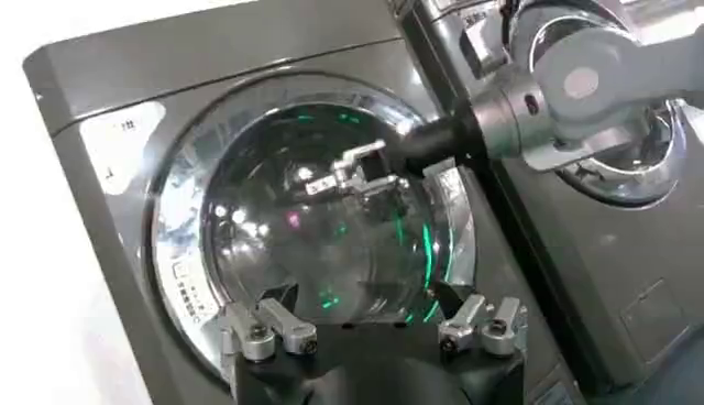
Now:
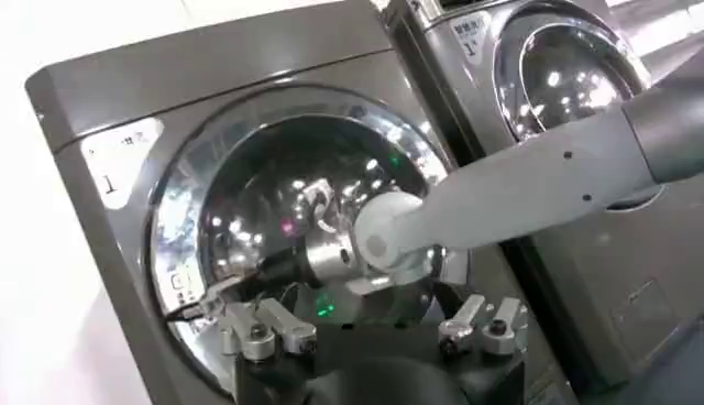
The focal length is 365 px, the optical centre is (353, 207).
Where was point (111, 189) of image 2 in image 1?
[111, 174]
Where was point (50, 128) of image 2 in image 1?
[47, 109]
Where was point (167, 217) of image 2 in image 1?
[169, 205]
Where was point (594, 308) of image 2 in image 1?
[603, 307]
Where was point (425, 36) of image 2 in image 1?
[433, 26]
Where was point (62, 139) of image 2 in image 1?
[60, 121]
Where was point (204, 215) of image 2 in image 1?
[207, 203]
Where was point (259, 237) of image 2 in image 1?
[264, 227]
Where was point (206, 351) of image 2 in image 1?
[208, 342]
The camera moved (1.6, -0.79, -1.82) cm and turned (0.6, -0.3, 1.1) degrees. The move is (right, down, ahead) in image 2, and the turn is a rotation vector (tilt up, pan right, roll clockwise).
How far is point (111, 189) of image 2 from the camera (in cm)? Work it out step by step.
Match in image 1: (111, 174)
Lens distortion: small
Corrected for the turn = (111, 174) rotated by (-0.6, 0.3, -1.1) degrees = (113, 183)
Shift in y = 183 − 189 = -6 px, too small to triangulate
Depth ≈ 55.6 cm
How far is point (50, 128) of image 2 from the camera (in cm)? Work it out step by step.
Match in image 1: (47, 109)
Lens distortion: small
Corrected for the turn = (47, 109) rotated by (-0.6, 0.3, -1.1) degrees = (49, 119)
Shift in y = 119 − 128 = -9 px, too small to triangulate
Depth ≈ 57.0 cm
